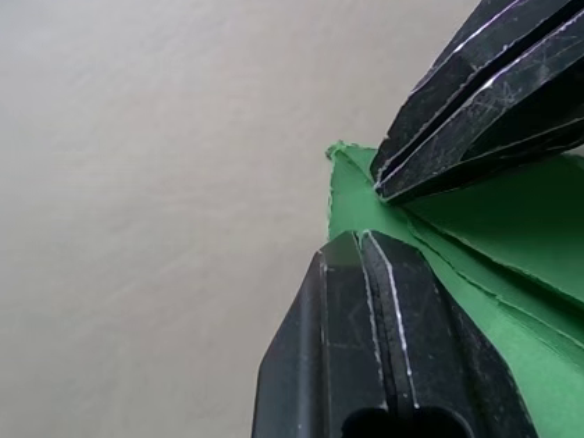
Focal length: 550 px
Range to point (123, 245)?
1: 10.3 inches 2: 6.5 inches 3: 16.2 inches 4: 4.1 inches
4
From the camera's point of view, which is nearer: point (504, 185) or point (203, 18)?
1: point (504, 185) 2: point (203, 18)
1
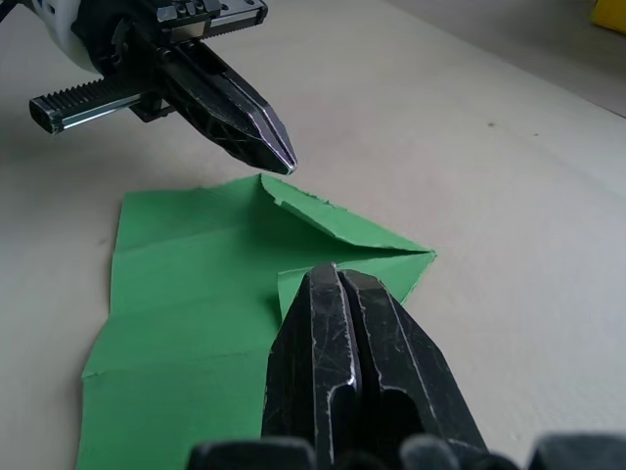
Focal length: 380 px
Range to point (545, 105)?
1: 8.9 inches 2: 5.4 inches
1
From the camera's point of view, which is nearer: point (520, 442) or point (76, 395)?
1: point (76, 395) 2: point (520, 442)
2
